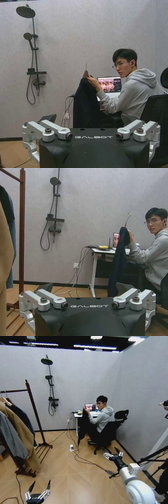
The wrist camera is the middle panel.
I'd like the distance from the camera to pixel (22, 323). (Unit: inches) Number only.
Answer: 52.1
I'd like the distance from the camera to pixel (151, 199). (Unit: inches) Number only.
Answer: 88.7
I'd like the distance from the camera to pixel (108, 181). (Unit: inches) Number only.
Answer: 84.1
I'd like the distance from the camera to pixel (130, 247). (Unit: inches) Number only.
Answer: 54.9
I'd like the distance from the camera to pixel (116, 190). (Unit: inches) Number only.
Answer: 85.5
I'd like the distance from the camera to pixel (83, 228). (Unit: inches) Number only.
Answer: 87.2
